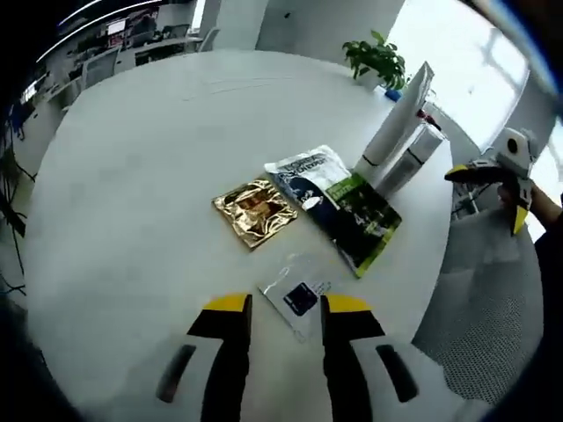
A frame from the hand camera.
Question: Depth reading at the spot at pixel (303, 123)?
A) 30.5 cm
B) 20.0 cm
Answer: A) 30.5 cm

Question: Depth reading at the spot at pixel (215, 244)?
A) 15.2 cm
B) 10.2 cm
C) 22.8 cm
D) 6.8 cm
Answer: A) 15.2 cm

Question: Depth reading at the spot at pixel (431, 198)?
A) 29.6 cm
B) 313.5 cm
C) 65.0 cm
D) 142.7 cm
Answer: A) 29.6 cm

Question: Depth reading at the spot at pixel (309, 110)?
A) 34.7 cm
B) 23.7 cm
Answer: A) 34.7 cm

Question: Depth reading at the spot at pixel (292, 341)?
A) 18.9 cm
B) 12.1 cm
Answer: B) 12.1 cm

